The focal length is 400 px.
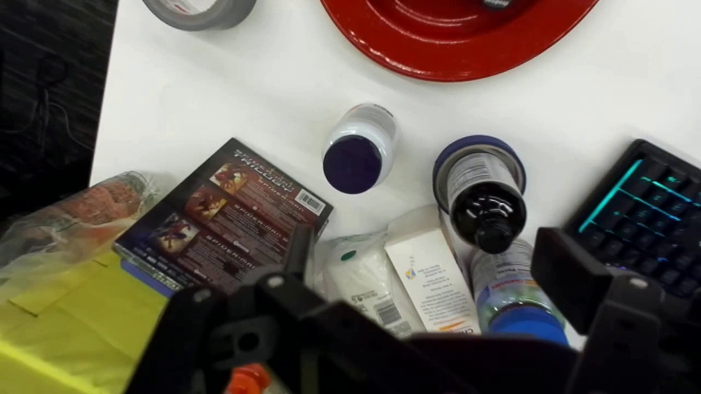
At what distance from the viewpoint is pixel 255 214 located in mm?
424

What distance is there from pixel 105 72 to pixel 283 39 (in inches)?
45.60

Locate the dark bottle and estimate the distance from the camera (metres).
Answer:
(486, 208), 0.335 metres

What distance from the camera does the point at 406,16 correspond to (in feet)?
1.257

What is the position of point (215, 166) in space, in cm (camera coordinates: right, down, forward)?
(-14.7, -3.4, 43.6)

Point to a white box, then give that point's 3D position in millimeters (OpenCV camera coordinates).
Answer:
(432,273), at (87, 82, 431)

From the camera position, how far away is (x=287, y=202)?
1.481ft

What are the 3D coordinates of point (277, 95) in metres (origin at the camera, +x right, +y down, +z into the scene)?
(-0.081, -0.112, 0.443)

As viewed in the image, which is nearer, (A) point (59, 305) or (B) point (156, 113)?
(A) point (59, 305)

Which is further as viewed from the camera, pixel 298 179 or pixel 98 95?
pixel 98 95

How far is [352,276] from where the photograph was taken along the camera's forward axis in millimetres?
445

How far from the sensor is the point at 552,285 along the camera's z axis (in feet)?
0.476

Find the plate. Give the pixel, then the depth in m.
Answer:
(438, 65), 0.384 m

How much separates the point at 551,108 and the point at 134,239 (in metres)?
0.411

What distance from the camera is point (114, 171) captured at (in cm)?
52.4

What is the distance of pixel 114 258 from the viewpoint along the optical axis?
421mm

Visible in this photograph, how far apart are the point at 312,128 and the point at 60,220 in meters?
0.277

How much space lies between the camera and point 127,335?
0.373 meters

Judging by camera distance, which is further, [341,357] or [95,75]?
[95,75]

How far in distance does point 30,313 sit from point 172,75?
27.3 cm
